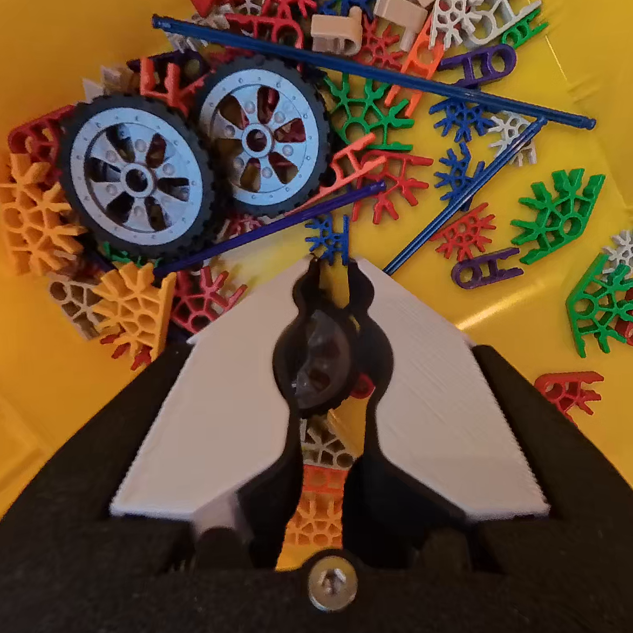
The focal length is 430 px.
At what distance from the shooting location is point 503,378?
0.283 feet

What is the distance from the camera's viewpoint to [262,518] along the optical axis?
71 millimetres

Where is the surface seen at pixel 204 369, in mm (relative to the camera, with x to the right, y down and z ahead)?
(-23, 11, 91)

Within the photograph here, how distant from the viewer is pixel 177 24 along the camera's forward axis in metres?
0.12

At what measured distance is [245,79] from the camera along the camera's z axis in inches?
4.99

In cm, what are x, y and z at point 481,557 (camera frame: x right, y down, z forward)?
(2.3, 3.4, 6.1)

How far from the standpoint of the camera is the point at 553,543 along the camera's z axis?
0.06m

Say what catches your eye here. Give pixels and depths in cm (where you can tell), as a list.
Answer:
- small black-tyred wheel (315, 361)
- blue snowflake-shaped connector (328, 237): 15.0 cm

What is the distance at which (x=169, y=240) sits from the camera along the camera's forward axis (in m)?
0.14

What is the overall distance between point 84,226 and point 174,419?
0.304ft

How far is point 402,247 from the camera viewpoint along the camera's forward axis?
152mm

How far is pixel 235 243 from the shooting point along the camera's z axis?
0.14 m
